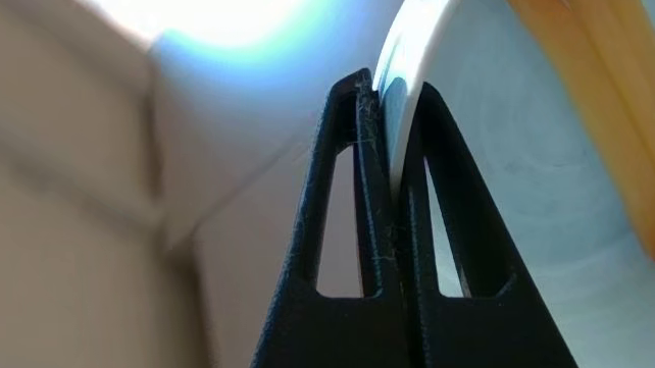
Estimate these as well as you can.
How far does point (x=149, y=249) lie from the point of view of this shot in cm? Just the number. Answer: 55.0
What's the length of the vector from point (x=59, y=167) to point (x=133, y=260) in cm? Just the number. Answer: 9.3
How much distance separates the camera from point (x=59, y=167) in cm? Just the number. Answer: 52.1
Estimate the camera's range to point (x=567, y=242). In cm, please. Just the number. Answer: 17.6
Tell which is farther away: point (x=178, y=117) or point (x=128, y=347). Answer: point (x=178, y=117)
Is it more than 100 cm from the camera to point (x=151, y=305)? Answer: No.
